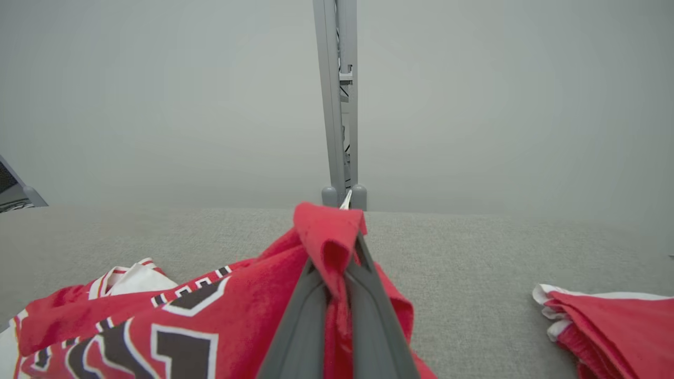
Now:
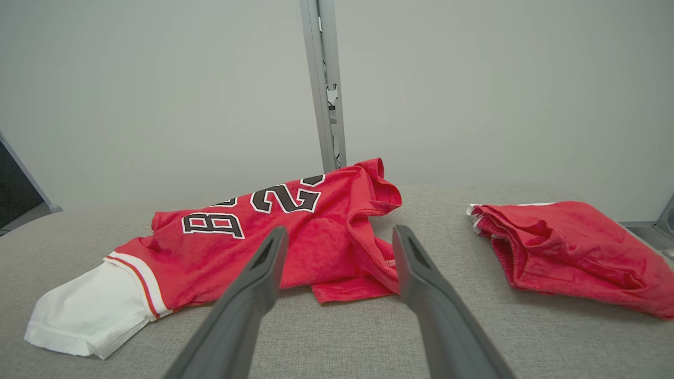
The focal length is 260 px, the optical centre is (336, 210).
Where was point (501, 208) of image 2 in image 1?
[611, 332]
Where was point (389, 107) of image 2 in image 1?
[417, 99]
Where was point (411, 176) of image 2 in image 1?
[434, 183]
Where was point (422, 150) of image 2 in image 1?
[452, 154]
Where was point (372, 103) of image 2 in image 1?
[395, 92]
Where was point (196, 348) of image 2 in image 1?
on the gripper
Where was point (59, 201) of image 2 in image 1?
[36, 186]
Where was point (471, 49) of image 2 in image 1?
[536, 29]
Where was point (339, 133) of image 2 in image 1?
[351, 124]
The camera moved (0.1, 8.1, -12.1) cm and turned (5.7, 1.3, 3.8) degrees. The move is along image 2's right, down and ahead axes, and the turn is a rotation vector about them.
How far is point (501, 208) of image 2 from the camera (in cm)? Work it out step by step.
Match in image 1: (611, 332)
Lens distortion: too large to triangulate
Depth by eye ≈ 26.9 cm
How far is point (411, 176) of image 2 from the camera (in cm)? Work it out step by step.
Match in image 1: (434, 183)
Lens distortion: small
Without the rotation = (434, 183) rotated by (-5.7, -1.3, -3.8) degrees = (426, 203)
Parallax in y = 203 - 176 = 27 px
Pixels from centre = 203 - 210 = -7 px
Depth = (focal length · move down - pixels from centre · move ahead) / parallax = (260 · 8.1 - (-7) · (-12.1)) / 27 = (2106 - 84.7) / 27 = 2021.3 / 27 = 74.9 cm
